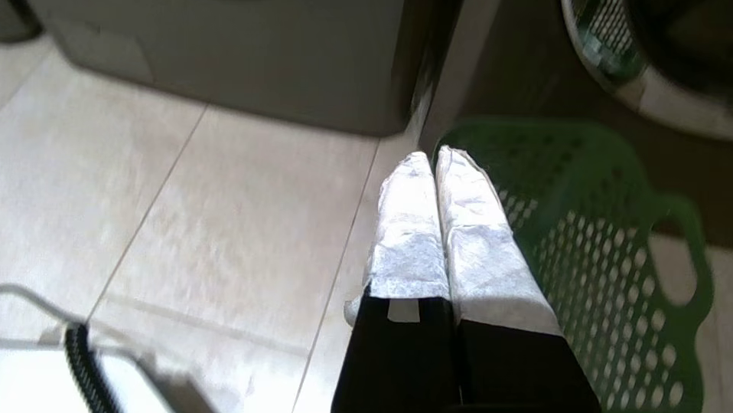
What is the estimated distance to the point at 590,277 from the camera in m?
0.671

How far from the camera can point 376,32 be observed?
693 millimetres

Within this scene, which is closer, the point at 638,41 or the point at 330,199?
the point at 638,41

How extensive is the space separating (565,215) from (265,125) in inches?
22.13

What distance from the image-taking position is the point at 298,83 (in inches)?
32.46

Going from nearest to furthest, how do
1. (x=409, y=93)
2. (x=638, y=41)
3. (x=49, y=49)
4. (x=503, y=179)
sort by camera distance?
(x=638, y=41) → (x=503, y=179) → (x=409, y=93) → (x=49, y=49)

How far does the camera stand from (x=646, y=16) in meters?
0.520

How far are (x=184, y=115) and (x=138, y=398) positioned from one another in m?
0.588

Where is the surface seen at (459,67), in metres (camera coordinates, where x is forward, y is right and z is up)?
(0.706, 0.134, 0.204)

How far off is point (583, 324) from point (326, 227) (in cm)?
43.4

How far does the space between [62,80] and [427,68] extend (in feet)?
2.281

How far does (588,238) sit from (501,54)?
0.947 ft

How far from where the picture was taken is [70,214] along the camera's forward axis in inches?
32.76

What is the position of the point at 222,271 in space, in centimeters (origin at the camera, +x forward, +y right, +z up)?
(80.9, -23.4, -10.3)

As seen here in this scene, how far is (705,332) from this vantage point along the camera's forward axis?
2.627ft

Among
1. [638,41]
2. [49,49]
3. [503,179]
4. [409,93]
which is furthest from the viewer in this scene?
[49,49]

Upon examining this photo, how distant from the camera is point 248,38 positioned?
2.474 ft

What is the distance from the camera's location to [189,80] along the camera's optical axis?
0.880 m

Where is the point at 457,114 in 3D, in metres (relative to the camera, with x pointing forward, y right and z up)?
(0.783, 0.145, 0.149)

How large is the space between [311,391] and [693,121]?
645mm

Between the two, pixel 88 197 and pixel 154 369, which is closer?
pixel 154 369

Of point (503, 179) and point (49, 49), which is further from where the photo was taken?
point (49, 49)

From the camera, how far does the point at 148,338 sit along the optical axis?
2.471 feet
